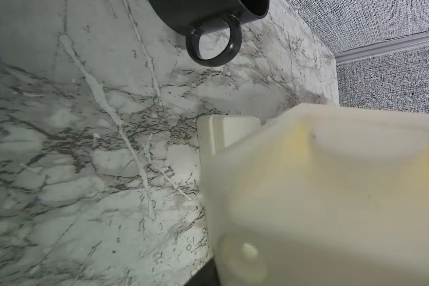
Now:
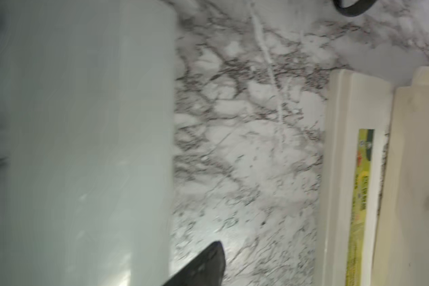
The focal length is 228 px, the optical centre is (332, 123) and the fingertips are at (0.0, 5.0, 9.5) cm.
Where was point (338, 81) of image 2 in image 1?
[209, 127]
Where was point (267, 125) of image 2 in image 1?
[129, 196]
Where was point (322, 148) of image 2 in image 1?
[202, 199]
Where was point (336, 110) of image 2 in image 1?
[211, 155]
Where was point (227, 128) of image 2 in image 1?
[68, 217]
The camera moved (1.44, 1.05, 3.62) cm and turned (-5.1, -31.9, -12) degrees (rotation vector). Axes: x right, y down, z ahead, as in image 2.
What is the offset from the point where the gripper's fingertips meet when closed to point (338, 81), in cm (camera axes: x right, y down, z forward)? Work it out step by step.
In image 1: (209, 127)
Lens distortion: small, but non-square pixels can throw off triangulation
Depth: about 26.9 cm
Right of the camera: about 0.7 cm
Down from the camera: about -4.6 cm
Offset = (right, down, depth) - fingertips = (0.7, -4.6, 26.9) - (0.0, 5.0, 9.5) = (0.7, -9.6, 17.4) cm
Would closing now pinch that exact spot? no
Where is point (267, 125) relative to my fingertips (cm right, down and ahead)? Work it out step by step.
In image 1: (129, 196)
Lens distortion: small
Without the rotation = (129, 196) rotated by (5.1, 31.9, 12) degrees = (288, 138)
Parallax in x = 288 - 267 = 21 px
Pixels from centre = 288 - 332 = -44 px
Depth = (focal length * move right - pixels from centre * move ahead) / parallax = (228 * 1.44 - (-44) * 3.62) / 21 = (328.32 - (-159.28)) / 21 = 487.6 / 21 = 23.2 cm
Right of the camera = (x - centre x) * depth / focal length = (267 - 332) * 23.2 / 228 = -6.6 cm
Down from the camera = (y - centre y) * depth / focal length = (125 - 123) * 23.2 / 228 = 0.2 cm
Offset = (right, down, depth) - fingertips = (-6.6, 0.2, 23.2) - (0.0, 5.0, 9.5) = (-6.6, -4.8, 13.7) cm
Would closing now pinch that exact spot? no
